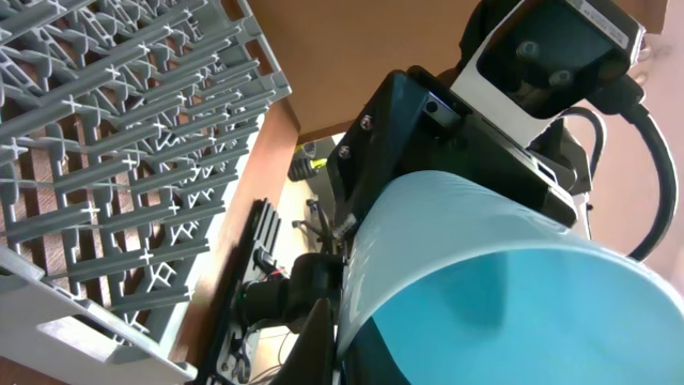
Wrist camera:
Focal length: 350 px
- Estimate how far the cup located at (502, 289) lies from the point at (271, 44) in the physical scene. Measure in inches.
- About 31.7 in apart.
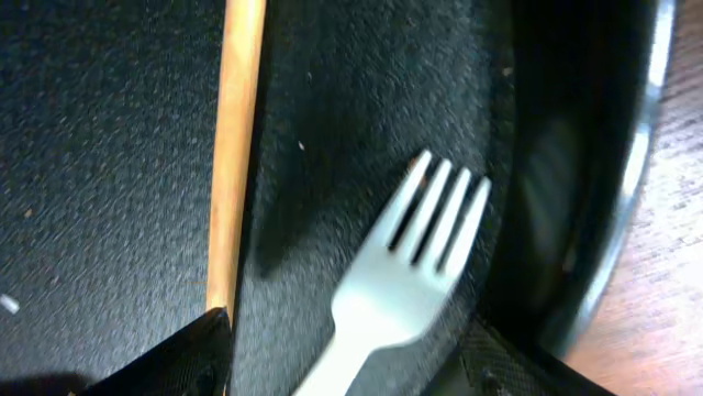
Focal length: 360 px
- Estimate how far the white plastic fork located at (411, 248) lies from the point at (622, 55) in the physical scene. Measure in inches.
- About 2.3 in apart.
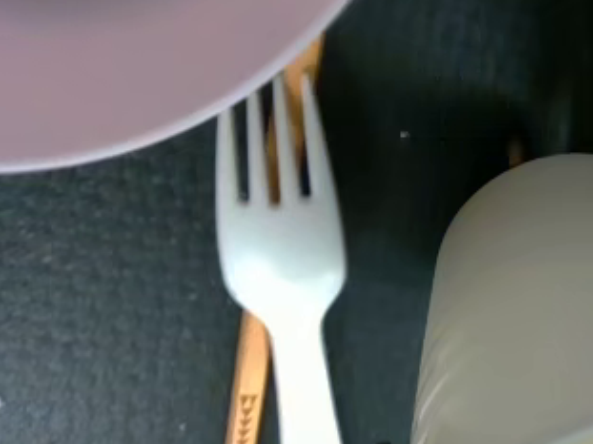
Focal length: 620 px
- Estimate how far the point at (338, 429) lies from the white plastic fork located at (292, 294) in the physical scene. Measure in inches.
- About 2.0 in apart.
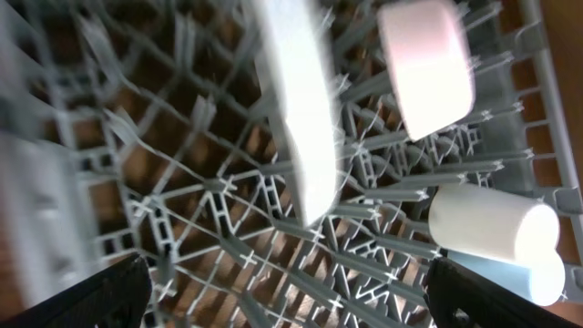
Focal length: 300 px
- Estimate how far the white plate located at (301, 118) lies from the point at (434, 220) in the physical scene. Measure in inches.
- About 9.4 in apart.
